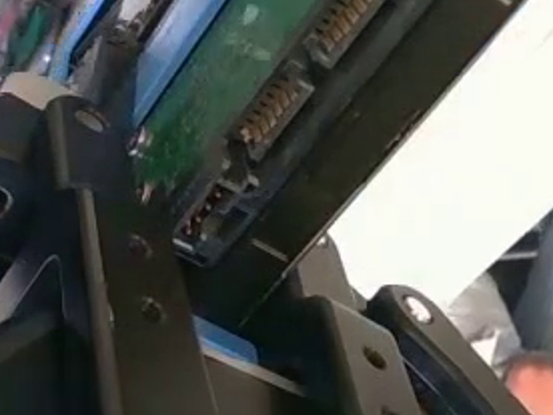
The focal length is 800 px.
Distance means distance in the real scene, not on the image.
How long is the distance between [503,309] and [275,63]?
1.029 meters

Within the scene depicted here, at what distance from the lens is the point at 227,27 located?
0.122 metres

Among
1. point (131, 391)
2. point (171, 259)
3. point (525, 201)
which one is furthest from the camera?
point (525, 201)

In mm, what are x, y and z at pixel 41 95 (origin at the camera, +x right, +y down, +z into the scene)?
(-37, -17, 119)

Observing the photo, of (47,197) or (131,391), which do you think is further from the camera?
(47,197)

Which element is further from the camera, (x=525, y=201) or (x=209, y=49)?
(x=525, y=201)

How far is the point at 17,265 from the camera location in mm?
100

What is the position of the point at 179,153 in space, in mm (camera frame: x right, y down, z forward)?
(-15, -8, 120)

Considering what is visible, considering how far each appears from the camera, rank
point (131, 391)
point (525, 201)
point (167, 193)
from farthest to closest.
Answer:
point (525, 201) > point (167, 193) > point (131, 391)

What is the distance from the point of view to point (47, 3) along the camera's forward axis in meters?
0.428

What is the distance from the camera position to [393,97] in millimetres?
106

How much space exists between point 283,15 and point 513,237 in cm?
58.3

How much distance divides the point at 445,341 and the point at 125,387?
2.41 inches

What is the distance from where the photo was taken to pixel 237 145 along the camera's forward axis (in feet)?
0.365

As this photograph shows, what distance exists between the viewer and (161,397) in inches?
2.94

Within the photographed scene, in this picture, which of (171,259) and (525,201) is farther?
(525,201)

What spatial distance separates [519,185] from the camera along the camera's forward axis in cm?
63.0

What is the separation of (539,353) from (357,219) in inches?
20.69

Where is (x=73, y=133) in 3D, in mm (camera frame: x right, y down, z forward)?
(-28, -10, 105)

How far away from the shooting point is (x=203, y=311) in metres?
0.121

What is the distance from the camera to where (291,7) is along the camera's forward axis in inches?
4.29
